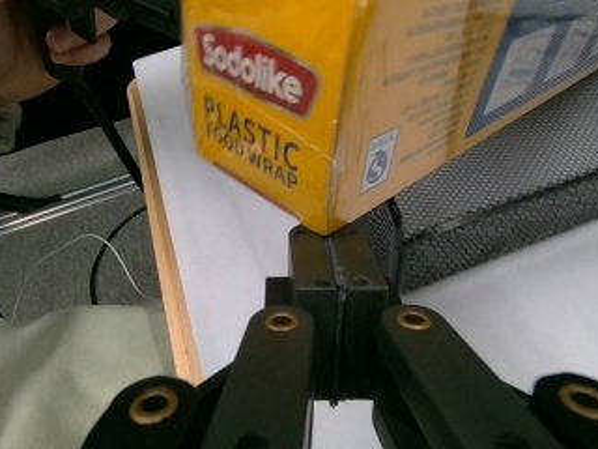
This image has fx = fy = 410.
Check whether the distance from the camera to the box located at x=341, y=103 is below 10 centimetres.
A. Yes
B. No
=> A
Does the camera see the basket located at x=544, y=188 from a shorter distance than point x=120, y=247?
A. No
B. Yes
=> B
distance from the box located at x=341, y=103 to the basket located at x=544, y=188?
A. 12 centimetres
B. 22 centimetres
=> A
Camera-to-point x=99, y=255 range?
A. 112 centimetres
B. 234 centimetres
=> A
